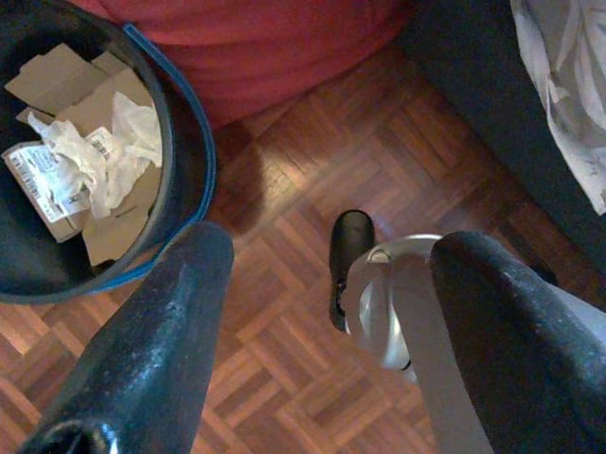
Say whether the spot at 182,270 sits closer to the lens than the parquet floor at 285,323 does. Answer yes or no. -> Yes
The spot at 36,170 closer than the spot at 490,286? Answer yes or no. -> No
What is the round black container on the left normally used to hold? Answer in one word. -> Rubbish
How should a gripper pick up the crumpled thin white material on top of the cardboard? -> Pinch it lightly and lift slowly, because it looks thin and could tear.
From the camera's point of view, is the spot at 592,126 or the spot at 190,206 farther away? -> spot at 190,206
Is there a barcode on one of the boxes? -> Yes, there is.
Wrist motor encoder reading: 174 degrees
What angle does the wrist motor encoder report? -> 174 degrees
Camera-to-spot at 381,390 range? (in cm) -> 63.9
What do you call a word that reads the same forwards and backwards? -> A word that reads the same both ways is called a palindrome.
